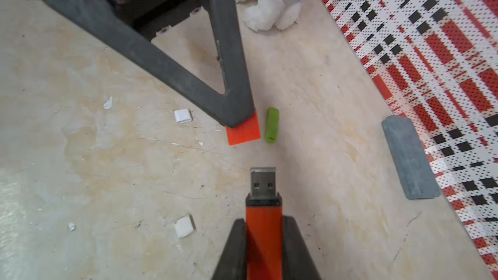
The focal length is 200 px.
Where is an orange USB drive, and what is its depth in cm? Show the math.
Position in the image: (263, 200)
Opposite edges: (247, 227), (281, 227)
Size in pixels = 281 - 247 = 34 px
Actual size ≈ 1.5 cm
Depth = focal length * actual size / size in pixels = 200 * 1.5 / 34 = 8.8 cm
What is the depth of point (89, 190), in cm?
20.9
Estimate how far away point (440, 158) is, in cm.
49.0
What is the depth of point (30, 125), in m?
0.211
